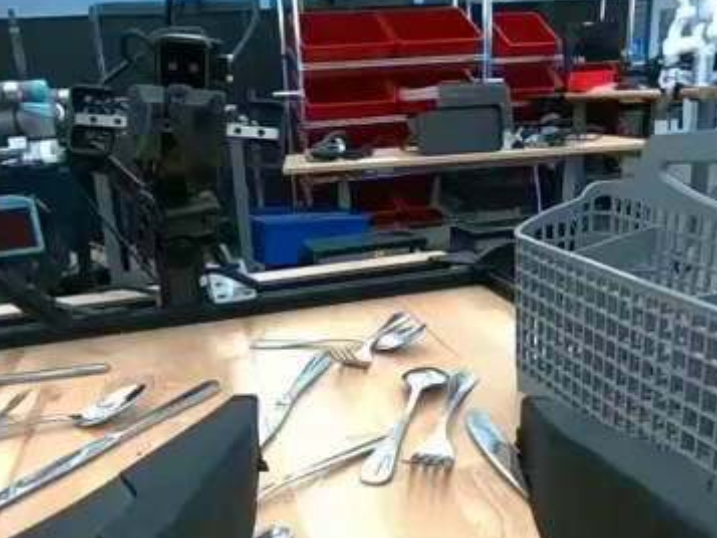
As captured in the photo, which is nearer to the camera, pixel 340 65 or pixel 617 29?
pixel 340 65

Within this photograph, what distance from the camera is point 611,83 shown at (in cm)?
412.1

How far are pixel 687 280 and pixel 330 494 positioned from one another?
288 millimetres

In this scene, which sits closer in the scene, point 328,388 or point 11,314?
point 328,388

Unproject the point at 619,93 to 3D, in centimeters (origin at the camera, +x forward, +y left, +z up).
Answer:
(368.2, -143.0, 96.0)

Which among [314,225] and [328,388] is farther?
[314,225]

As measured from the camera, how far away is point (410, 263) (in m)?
0.873

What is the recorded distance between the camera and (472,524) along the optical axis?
1.219 ft

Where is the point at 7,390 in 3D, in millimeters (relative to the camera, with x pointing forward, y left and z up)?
(583, 326, -113)

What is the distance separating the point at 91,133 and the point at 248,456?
0.544 meters

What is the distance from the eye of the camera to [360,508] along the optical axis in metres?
0.390

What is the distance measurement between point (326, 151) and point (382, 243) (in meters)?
0.929

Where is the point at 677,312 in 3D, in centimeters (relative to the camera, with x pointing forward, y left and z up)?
(35.9, -17.3, -2.4)

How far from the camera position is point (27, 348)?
0.687 meters

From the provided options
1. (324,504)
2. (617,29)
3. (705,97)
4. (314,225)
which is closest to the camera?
(324,504)

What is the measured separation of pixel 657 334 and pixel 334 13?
3.769 meters

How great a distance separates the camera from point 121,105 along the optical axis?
1.888 feet

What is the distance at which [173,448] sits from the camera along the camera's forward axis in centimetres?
7.9

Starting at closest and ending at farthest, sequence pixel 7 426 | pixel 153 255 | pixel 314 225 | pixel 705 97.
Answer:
pixel 7 426, pixel 153 255, pixel 314 225, pixel 705 97

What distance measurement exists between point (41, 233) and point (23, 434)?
2.442 meters

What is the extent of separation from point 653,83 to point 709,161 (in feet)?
12.416

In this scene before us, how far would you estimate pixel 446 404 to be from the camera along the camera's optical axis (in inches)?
20.17

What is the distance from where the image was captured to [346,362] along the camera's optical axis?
0.609 m
